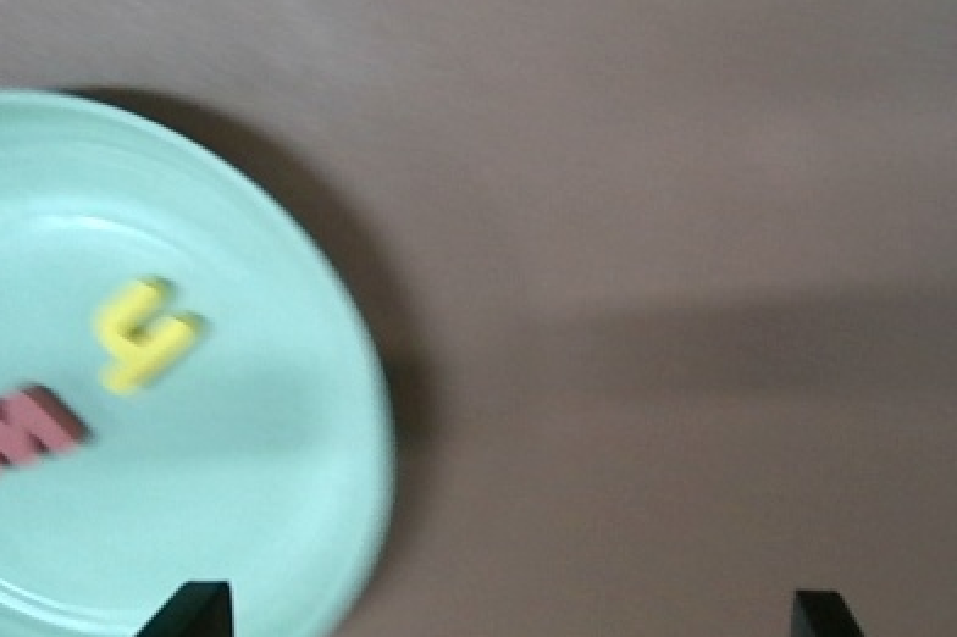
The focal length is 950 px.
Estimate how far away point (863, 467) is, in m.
0.30
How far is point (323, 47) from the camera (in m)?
0.27
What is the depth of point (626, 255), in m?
0.28
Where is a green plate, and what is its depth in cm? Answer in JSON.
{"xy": [274, 413], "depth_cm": 29.5}
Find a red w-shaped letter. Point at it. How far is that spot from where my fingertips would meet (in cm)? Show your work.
Where the fingertips would meet: at (514, 636), depth ~ 16.4 cm
Red w-shaped letter: at (28, 428), depth ~ 29.4 cm
Forward = object depth - fingertip depth = 29.4 - 16.4 = 13.0 cm
Right of the fingertips ~ -16.1 cm
Down from the fingertips ~ -1.5 cm
Straight-line distance = sqrt(forward**2 + right**2 + down**2) = sqrt(13.0**2 + (-16.1)**2 + (-1.5)**2) = 20.7 cm
